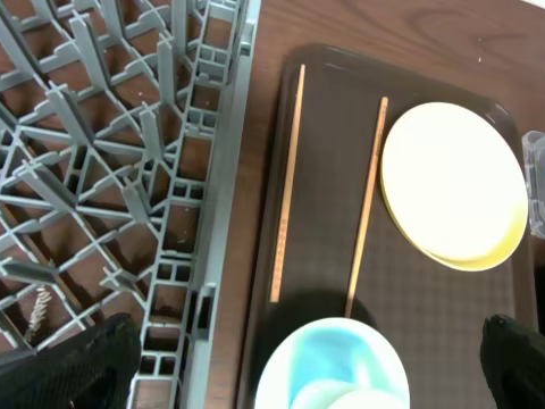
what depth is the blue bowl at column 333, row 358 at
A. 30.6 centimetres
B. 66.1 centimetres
A. 30.6 centimetres
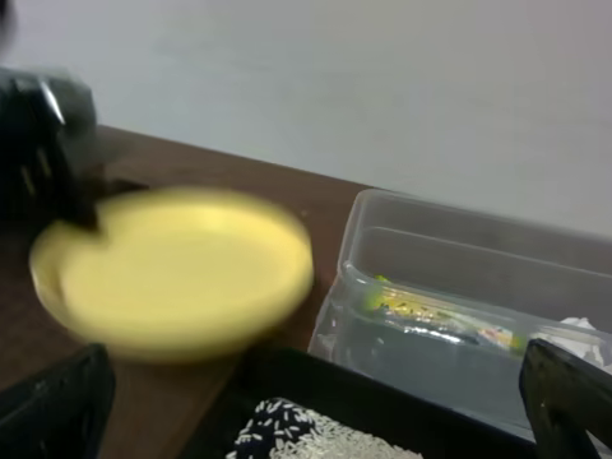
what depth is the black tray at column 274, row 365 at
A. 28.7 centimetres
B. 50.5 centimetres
A. 28.7 centimetres
